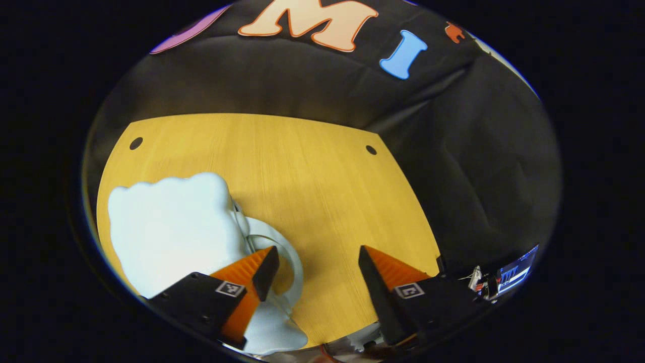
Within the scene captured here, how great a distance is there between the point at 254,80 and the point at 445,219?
966mm

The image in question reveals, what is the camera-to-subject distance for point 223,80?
0.28m

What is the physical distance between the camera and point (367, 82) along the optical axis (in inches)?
15.92

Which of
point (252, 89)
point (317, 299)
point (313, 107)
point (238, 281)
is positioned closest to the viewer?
point (238, 281)

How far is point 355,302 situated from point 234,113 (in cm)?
69.5

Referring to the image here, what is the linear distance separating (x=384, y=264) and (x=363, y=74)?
1.736 ft

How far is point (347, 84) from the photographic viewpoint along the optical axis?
0.40 m

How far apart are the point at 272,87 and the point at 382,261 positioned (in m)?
0.49

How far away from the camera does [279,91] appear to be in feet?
1.25

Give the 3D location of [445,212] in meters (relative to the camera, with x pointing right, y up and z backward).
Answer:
(0.593, -0.145, -0.595)

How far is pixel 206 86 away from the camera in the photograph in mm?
271

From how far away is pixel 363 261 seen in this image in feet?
0.42

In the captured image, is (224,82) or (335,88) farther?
(335,88)

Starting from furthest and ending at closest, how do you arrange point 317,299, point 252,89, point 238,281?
point 252,89 > point 317,299 > point 238,281

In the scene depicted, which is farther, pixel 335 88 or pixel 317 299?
pixel 335 88

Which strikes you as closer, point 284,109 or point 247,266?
point 247,266

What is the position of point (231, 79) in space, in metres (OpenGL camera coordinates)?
(-0.238, 0.316, -0.286)

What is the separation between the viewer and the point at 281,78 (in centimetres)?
33.7

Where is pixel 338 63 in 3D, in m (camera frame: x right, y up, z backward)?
(0.047, 0.373, -0.316)

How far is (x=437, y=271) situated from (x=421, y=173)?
20.33 inches

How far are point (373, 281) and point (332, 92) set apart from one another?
1.731 feet

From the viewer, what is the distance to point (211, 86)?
0.28 meters

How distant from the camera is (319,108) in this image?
0.49 meters
